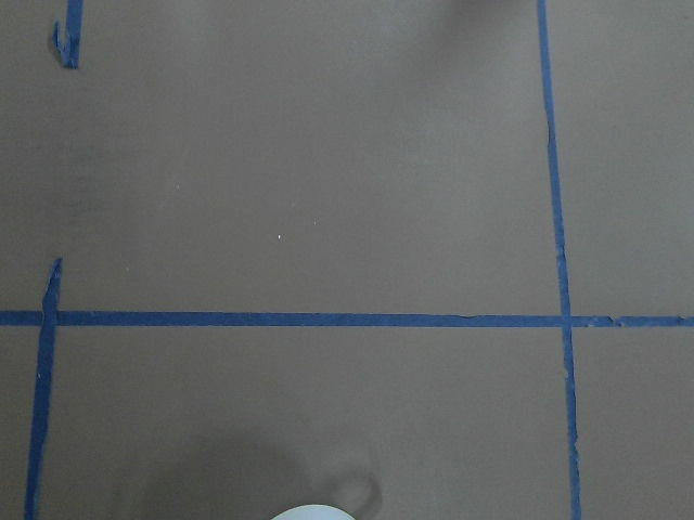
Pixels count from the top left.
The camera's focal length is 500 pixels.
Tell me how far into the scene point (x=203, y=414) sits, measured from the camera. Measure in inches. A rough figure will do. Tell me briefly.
The depth of point (x=203, y=414) is 14 inches.
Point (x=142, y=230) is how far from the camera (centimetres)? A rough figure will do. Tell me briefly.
The estimated depth of point (x=142, y=230) from the camera is 35 centimetres.
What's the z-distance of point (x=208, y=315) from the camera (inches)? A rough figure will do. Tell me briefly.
Looking through the camera, point (x=208, y=315) is about 14 inches away.
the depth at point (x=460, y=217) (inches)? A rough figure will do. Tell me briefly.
The depth of point (x=460, y=217) is 17 inches.
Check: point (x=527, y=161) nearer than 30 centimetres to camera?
no
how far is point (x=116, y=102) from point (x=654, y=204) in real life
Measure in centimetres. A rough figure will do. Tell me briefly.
The real-world distance between point (x=654, y=204) and point (x=116, y=102) is approximately 47 centimetres.
